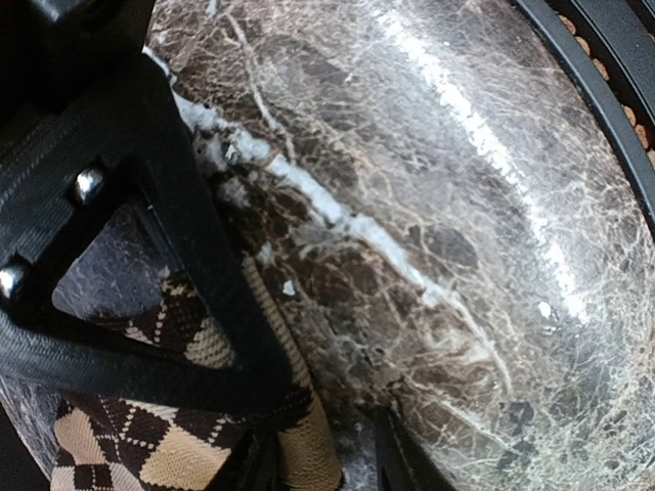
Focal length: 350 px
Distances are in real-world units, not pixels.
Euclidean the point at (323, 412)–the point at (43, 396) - 16.1 centimeters
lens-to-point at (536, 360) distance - 8.2 centimeters
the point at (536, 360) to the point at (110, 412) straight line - 14.9 centimeters
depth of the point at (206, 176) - 9.8 centimeters
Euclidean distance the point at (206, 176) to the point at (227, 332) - 5.0 centimeters
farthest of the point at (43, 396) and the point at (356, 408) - the point at (43, 396)
